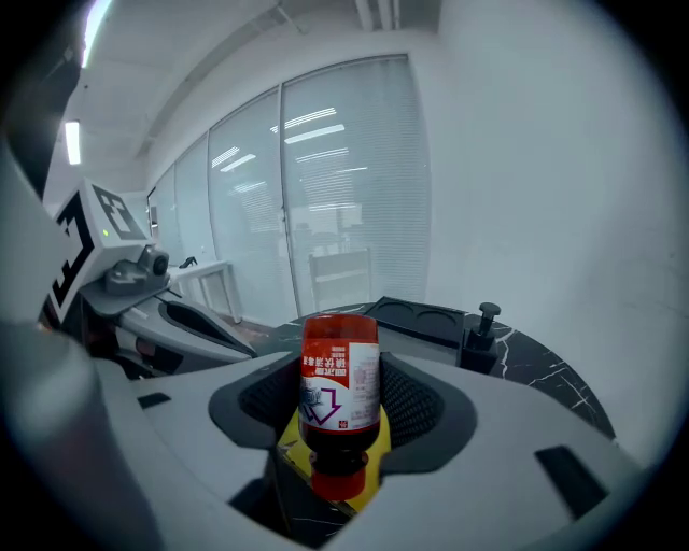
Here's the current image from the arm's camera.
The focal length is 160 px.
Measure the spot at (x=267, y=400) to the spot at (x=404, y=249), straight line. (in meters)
1.148
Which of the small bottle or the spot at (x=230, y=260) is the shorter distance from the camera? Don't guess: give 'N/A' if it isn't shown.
small bottle
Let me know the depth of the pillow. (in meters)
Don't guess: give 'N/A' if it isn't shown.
N/A
